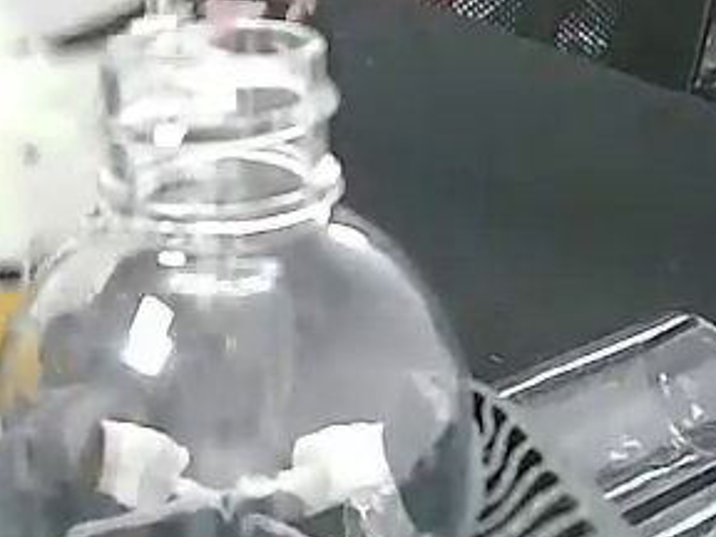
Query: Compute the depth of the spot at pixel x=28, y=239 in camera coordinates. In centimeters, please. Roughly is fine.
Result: around 24 cm
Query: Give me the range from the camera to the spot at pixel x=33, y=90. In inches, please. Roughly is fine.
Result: around 9 in
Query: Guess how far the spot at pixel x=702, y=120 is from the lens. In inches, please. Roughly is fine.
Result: around 17 in
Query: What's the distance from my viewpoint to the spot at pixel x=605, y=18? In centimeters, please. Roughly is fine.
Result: around 51 cm
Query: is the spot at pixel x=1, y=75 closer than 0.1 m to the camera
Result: no
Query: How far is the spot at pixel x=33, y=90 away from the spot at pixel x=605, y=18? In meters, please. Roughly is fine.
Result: around 0.35 m
